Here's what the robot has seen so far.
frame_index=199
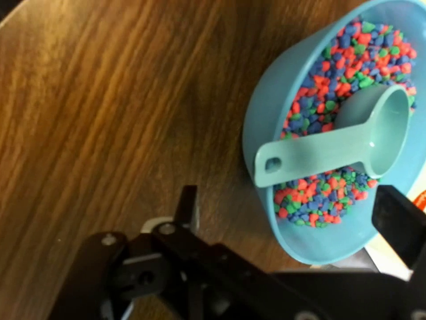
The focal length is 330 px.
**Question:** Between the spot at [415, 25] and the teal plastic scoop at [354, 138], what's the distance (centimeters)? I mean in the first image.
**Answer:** 9.0 cm

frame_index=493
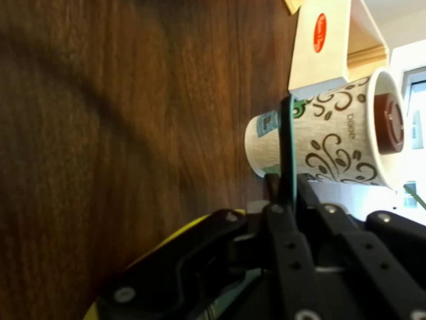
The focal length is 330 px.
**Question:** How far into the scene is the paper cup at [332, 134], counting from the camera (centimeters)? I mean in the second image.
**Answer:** 22.4 cm

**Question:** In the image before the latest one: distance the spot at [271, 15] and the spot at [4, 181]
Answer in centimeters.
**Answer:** 17.9 cm

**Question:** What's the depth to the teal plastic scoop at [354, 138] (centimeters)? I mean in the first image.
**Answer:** 18.4 cm

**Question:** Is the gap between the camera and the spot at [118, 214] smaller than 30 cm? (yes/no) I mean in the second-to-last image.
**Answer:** yes

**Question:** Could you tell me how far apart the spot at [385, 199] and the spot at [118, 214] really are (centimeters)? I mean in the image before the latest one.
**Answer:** 14.6 cm

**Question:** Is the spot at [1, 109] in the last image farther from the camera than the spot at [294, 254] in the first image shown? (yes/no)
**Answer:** no

